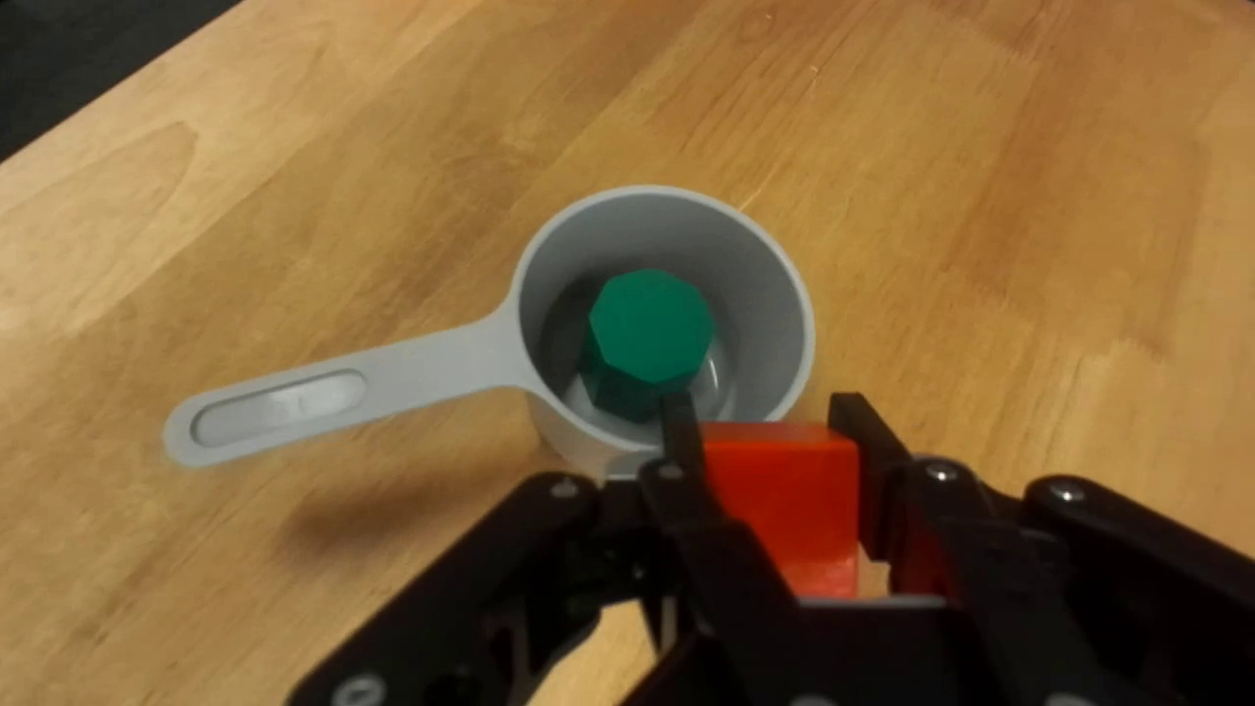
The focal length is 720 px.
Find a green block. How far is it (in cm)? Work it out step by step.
Pixel: (651, 325)
Edge pixels: (612, 413), (673, 276)
Size in the image = √((673 − 612)² + (413 − 276)²) = 150 px
Physical size ≈ 4.8 cm
Distance = focal length × physical size / size in the image = 720 × 4.8 / 150 = 23.0 cm
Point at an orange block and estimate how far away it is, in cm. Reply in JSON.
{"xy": [781, 467], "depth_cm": 14.7}
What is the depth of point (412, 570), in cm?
21.8
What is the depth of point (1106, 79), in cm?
36.6
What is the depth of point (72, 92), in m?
1.15
